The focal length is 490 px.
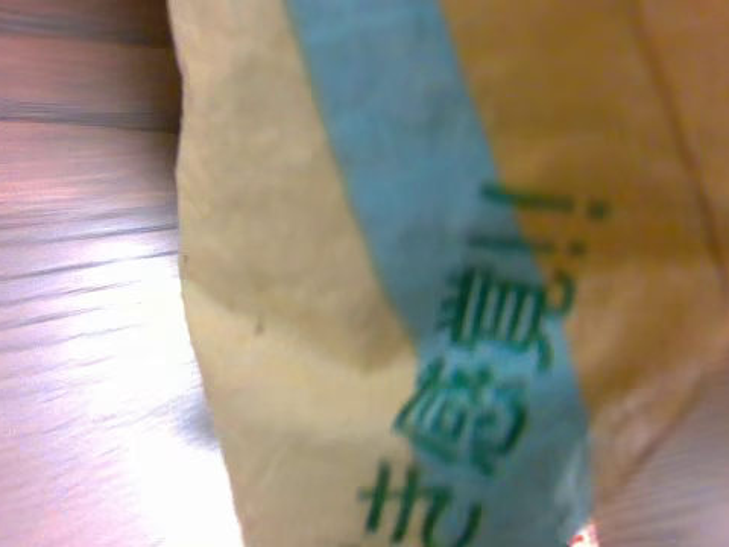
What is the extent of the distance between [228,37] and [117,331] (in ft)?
0.218

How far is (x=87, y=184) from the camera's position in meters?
0.098

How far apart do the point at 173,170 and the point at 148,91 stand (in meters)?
0.015

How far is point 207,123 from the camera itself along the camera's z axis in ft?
0.320

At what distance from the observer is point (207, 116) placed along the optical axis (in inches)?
3.81

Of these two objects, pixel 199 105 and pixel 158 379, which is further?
pixel 158 379

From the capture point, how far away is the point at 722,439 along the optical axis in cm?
18.3

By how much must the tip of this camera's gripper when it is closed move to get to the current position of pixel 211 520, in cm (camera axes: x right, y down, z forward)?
(-5.0, 3.5, 4.8)

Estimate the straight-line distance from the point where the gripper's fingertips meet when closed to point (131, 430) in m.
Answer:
0.070

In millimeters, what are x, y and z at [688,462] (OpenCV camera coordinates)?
(129, 75, 184)

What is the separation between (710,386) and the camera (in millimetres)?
167

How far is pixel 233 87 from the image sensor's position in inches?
3.78

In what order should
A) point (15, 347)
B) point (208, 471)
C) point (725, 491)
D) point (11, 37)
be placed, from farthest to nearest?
1. point (725, 491)
2. point (208, 471)
3. point (15, 347)
4. point (11, 37)

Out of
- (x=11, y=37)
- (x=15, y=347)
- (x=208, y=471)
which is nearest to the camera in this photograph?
(x=11, y=37)

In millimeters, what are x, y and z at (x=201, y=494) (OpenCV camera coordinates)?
(-44, 60, 137)

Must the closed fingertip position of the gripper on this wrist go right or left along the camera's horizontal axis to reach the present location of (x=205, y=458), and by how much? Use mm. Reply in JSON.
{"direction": "left", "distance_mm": 49}

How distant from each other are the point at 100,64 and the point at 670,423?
0.199 metres

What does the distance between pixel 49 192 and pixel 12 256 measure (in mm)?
15

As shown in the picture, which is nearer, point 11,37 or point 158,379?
point 11,37

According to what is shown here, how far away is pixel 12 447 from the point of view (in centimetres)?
11.9

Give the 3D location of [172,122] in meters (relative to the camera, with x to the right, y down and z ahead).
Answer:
(-0.036, -0.029, 0.097)

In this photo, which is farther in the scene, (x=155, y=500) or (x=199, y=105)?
(x=155, y=500)

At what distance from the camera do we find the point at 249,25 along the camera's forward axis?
9.2cm

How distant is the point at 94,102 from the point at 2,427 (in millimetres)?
77

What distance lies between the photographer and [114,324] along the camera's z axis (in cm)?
11.1

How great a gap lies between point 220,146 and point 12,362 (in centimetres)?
6.5

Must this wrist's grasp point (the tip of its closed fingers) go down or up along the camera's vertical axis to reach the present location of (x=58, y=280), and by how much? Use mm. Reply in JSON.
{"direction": "up", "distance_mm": 33}
